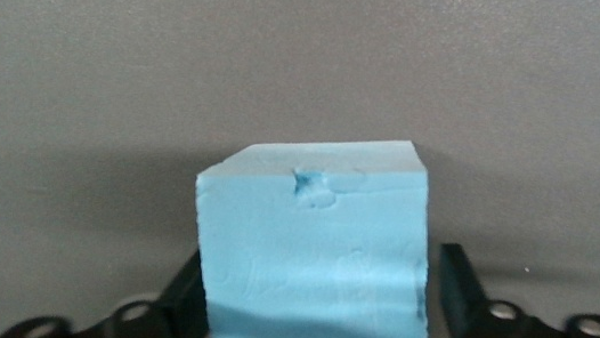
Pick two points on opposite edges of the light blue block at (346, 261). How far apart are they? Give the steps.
Actual size ≈ 5.4 cm
Edges: (202, 261), (426, 261)
Size in the image = 426 - 202 = 224 px
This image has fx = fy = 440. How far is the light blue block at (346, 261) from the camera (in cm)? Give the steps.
Distance = focal length * actual size / size in the image = 440 * 5.4 / 224 = 10.6 cm
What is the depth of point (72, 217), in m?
0.180
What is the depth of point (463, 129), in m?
0.170
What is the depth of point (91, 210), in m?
0.180
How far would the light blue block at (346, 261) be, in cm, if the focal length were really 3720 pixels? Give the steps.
Distance = focal length * actual size / size in the image = 3720 * 5.4 / 224 = 89.7 cm
